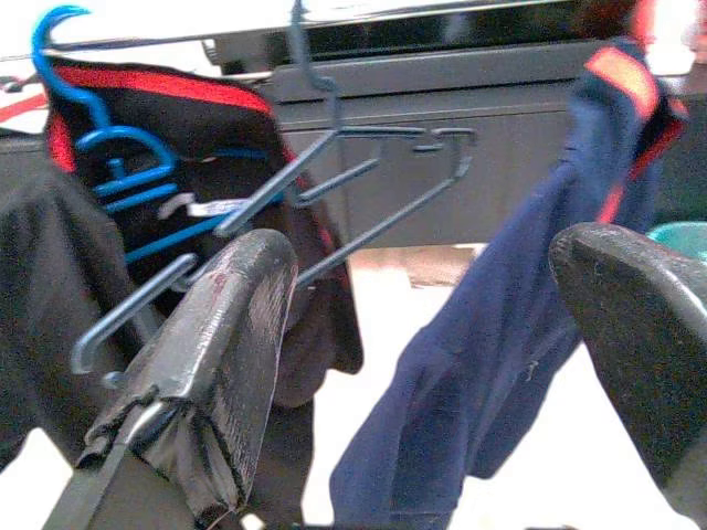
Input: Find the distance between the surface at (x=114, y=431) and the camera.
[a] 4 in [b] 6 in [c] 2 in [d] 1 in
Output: c
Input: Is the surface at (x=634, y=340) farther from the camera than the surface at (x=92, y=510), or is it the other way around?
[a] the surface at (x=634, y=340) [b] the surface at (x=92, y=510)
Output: a
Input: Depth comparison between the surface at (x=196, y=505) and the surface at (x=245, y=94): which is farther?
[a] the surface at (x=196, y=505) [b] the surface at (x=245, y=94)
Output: b
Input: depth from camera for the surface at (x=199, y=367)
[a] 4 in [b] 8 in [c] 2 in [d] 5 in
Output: c
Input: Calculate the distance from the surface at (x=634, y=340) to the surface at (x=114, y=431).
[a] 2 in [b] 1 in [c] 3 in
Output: c
